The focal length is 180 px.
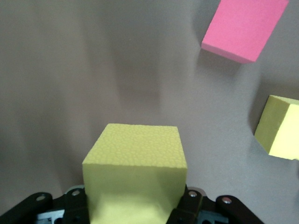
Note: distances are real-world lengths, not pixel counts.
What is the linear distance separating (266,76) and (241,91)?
0.115 ft

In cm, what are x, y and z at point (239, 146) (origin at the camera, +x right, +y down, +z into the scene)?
(13.3, 4.8, 27.0)

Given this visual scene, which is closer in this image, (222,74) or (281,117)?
(281,117)

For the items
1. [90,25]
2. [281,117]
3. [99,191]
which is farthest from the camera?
[90,25]

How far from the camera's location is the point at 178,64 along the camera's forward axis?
26.0cm

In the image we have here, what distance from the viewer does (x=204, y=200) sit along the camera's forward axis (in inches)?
4.48

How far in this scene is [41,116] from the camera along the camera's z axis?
0.338 meters

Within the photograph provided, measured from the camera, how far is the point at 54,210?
104mm

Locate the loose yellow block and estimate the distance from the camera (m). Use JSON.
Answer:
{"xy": [280, 133], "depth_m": 0.199}

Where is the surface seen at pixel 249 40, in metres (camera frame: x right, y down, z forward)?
(0.100, -0.075, 0.182)

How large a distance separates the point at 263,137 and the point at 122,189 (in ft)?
0.669

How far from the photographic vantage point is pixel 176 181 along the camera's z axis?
10.5cm

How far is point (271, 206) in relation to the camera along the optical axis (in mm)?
282

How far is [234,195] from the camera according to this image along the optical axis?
291 millimetres

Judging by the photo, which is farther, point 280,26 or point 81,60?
point 81,60

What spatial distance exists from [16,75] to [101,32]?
186 mm

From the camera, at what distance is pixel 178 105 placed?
0.275 m

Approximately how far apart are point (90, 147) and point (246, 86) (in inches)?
10.77

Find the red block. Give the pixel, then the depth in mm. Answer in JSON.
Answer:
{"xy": [242, 28], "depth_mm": 180}
